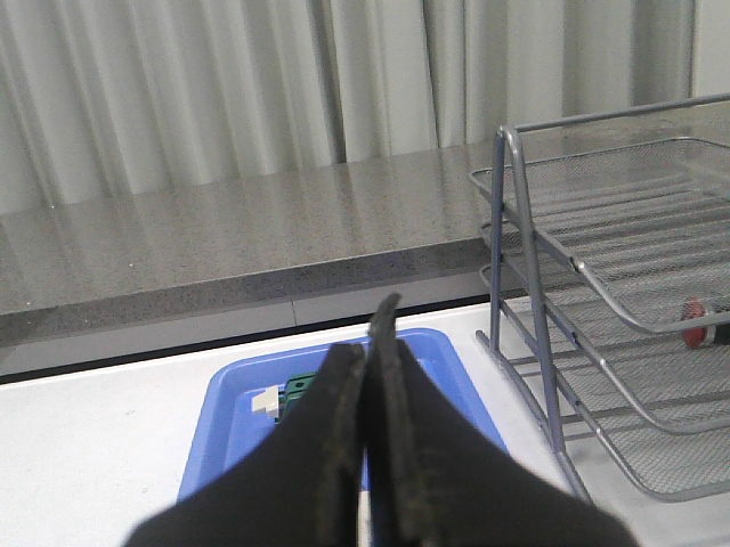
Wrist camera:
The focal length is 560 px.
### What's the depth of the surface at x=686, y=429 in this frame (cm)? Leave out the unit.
34

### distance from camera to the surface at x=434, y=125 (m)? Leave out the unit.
1.26

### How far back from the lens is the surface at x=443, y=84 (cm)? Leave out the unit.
122

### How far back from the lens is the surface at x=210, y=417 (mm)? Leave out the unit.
543

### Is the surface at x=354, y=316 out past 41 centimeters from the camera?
yes

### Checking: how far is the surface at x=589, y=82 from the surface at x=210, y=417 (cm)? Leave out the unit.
114

